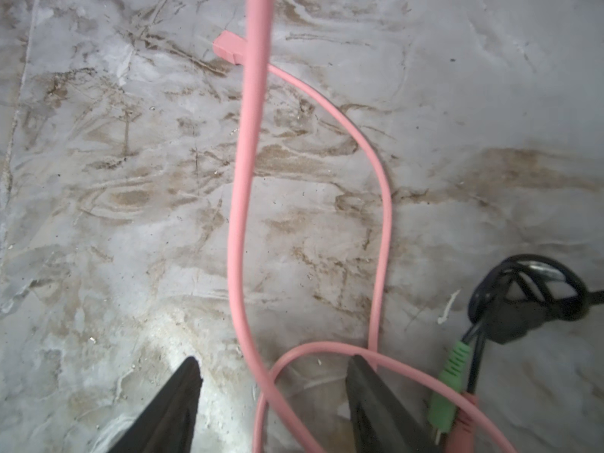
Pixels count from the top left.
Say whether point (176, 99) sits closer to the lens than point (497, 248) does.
no
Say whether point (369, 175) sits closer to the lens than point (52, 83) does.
yes
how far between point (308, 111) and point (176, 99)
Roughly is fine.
91 mm
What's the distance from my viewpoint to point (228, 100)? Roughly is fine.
161 mm
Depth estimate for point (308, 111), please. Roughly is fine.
155 mm
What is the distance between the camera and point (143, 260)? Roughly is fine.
140 mm
